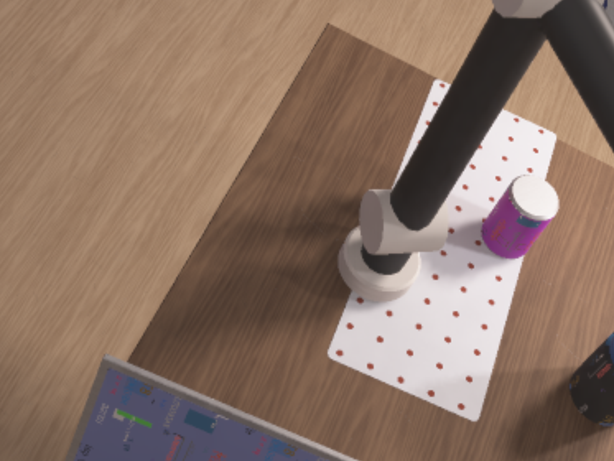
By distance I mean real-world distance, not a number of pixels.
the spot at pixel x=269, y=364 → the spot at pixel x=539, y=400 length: 0.4 m
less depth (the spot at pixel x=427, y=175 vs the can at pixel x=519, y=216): the spot at pixel x=427, y=175
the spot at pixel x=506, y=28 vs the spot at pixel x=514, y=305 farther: the spot at pixel x=514, y=305
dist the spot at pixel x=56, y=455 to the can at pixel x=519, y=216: 1.1 m
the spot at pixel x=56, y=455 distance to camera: 2.2 m
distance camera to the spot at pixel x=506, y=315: 1.6 m
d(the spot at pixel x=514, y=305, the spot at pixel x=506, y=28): 0.5 m
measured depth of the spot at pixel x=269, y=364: 1.4 m
